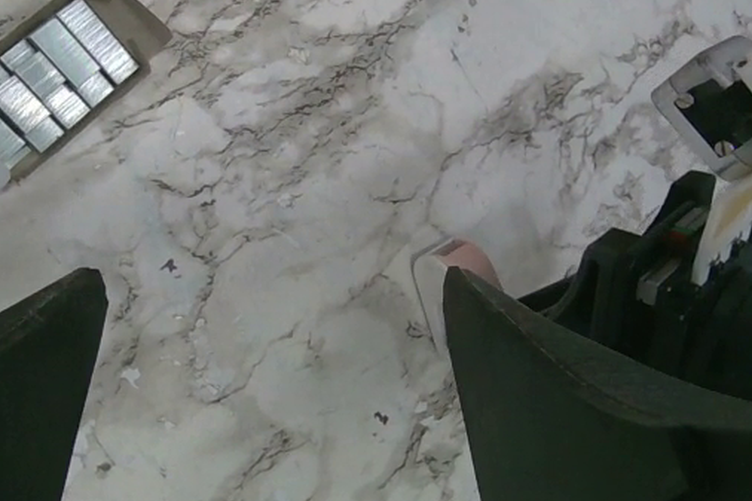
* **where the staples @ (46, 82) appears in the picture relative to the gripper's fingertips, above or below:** above
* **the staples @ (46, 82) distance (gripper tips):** 5.4 inches
